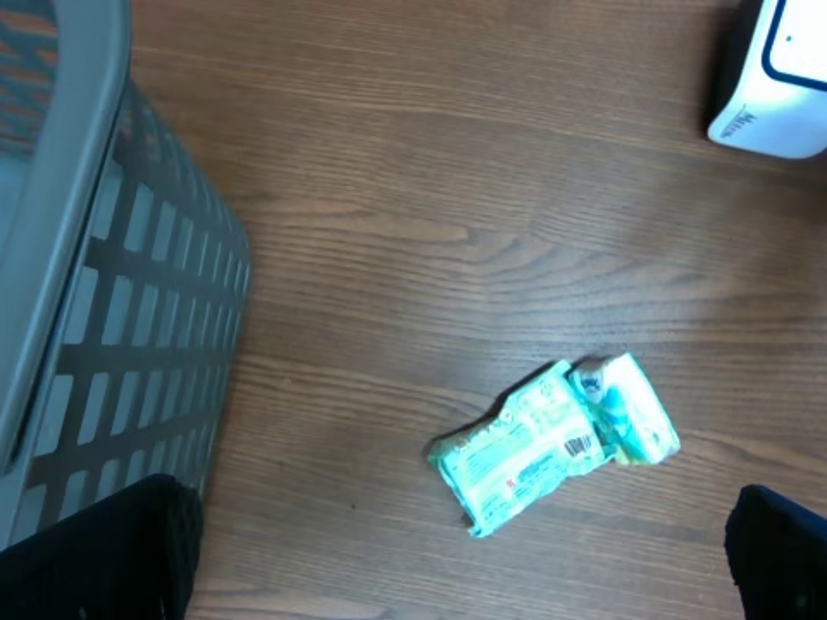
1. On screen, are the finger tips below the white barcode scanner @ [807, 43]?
Yes.
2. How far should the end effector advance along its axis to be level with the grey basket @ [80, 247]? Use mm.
The approach depth from the fingertips to the grey basket @ [80, 247] is about 77 millimetres.
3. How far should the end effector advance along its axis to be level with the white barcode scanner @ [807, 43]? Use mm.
The approach depth from the fingertips to the white barcode scanner @ [807, 43] is about 347 millimetres.
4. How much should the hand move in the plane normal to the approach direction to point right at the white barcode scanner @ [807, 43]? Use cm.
Aligning the claw with the white barcode scanner @ [807, 43] in the gripper frame takes 23.5 centimetres right and 7.0 centimetres up.
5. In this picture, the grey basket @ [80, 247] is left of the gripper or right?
Compared with the jaws, the grey basket @ [80, 247] is off to the left.
